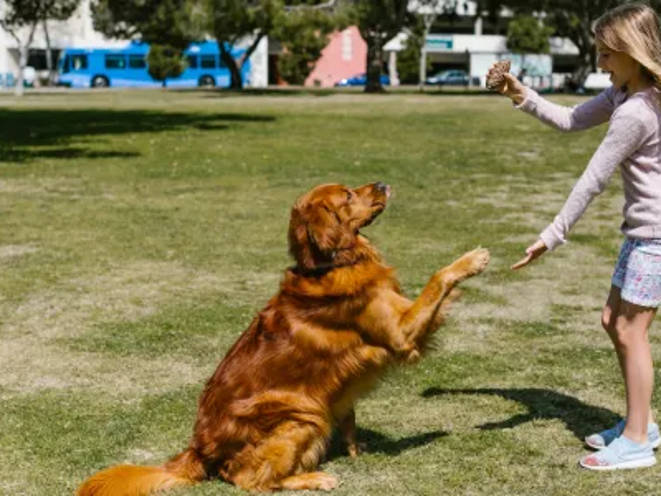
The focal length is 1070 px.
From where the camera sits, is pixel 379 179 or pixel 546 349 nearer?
pixel 546 349

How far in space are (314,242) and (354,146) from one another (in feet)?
58.7

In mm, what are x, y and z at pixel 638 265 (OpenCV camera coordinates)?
(1358, 77, 4673)

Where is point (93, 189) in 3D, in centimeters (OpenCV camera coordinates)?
(-332, -82, 1519)

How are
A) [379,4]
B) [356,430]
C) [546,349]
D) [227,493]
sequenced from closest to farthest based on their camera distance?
1. [227,493]
2. [356,430]
3. [546,349]
4. [379,4]

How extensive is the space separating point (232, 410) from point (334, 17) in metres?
52.8

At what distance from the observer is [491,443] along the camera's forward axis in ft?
17.1

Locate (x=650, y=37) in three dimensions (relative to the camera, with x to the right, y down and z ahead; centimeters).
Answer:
(137, -90, 453)

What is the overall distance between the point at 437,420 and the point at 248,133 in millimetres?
20650

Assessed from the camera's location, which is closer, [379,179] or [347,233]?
[347,233]

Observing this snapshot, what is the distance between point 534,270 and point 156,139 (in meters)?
15.1

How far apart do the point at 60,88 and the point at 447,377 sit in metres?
75.4

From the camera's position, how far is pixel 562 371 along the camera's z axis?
6461 millimetres

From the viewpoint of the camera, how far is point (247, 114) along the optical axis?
113ft

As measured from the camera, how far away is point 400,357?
4643mm

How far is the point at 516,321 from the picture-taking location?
7758mm

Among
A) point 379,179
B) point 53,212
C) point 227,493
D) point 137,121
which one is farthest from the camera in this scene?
point 137,121

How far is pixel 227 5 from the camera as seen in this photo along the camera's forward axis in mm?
51501

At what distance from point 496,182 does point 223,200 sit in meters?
4.49

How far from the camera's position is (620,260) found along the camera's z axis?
483cm

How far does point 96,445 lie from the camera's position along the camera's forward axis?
5.24m

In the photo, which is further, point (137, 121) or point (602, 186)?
point (137, 121)

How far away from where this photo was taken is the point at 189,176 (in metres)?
16.9
